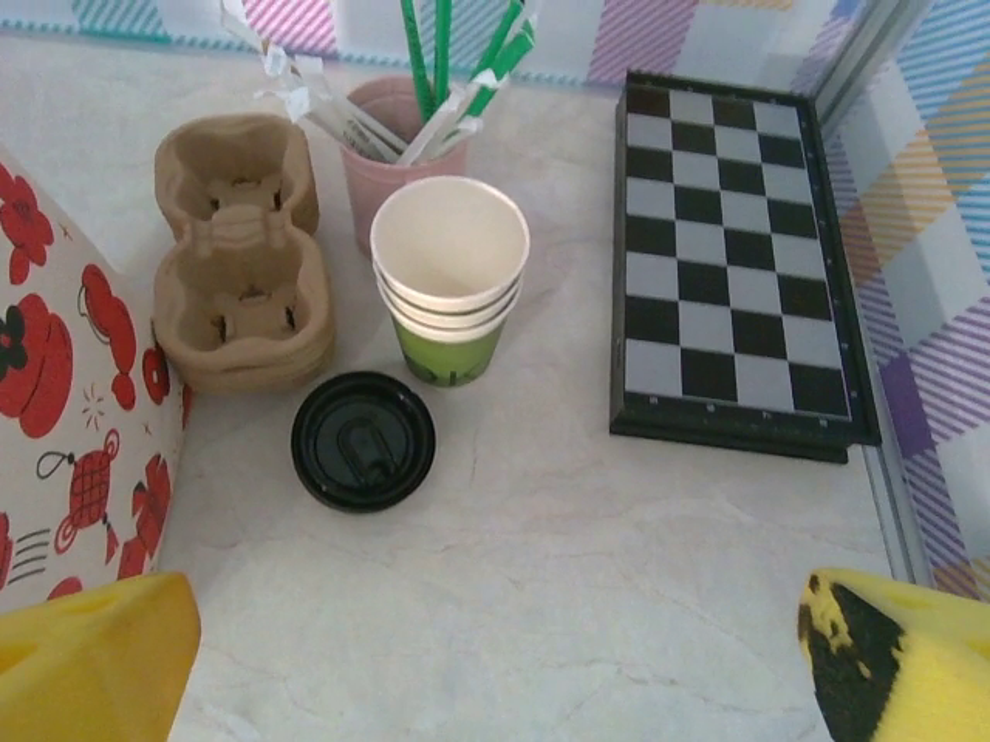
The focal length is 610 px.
To get the chessboard located at 737,340 more centred, should the arm rotate the camera a bit left?
Answer: no
The left gripper takes the black lid located at 362,432 and the right gripper takes the chessboard located at 737,340, both held across their width. Which gripper is closed further, left arm or right arm?
Answer: left arm
